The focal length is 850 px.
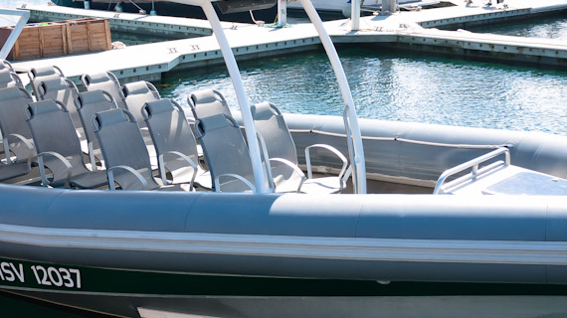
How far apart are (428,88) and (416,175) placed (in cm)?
753

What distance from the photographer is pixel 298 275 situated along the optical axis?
432cm

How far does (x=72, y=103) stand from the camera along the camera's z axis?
22.1 ft

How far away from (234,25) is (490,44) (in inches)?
201

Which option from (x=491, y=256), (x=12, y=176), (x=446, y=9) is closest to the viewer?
(x=491, y=256)

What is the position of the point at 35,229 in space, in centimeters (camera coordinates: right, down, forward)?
(-140, 40, 478)

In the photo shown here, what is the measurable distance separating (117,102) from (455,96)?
7.47 metres

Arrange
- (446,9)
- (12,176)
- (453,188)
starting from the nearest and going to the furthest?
(453,188) → (12,176) → (446,9)

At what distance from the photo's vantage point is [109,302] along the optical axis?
503 cm

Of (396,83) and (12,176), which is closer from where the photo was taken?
(12,176)

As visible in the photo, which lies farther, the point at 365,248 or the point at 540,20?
the point at 540,20

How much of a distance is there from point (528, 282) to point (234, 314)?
63.6 inches

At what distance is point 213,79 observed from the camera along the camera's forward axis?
1391cm

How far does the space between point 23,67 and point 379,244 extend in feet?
30.5

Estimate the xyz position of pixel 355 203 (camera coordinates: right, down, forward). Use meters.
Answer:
(0.36, 0.22, 4.31)

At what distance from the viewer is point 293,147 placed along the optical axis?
5.70m

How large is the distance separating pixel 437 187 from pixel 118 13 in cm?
1534

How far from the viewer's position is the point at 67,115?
589 cm

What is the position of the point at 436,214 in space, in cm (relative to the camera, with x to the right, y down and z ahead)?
(74, 27, 413)

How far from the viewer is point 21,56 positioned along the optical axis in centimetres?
1417

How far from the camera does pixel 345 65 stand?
1503cm

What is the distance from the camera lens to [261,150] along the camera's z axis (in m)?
5.22
